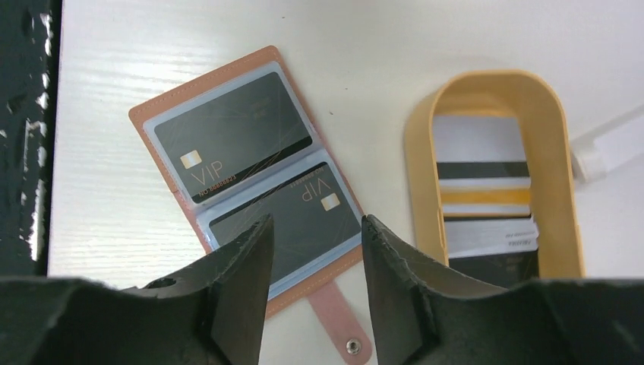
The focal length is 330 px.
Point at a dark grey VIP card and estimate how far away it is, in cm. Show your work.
Location: (233, 136)
Edge pixels: (174, 166), (294, 104)
Size in pixels = √((294 - 174)² + (166 - 104)²) = 135 px
True size ≈ 8.5 cm
Depth = focal length · true size / size in pixels = 330 · 8.5 / 135 = 20.8 cm
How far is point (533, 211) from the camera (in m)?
0.239
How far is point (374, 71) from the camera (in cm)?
23.9
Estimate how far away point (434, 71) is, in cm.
24.8
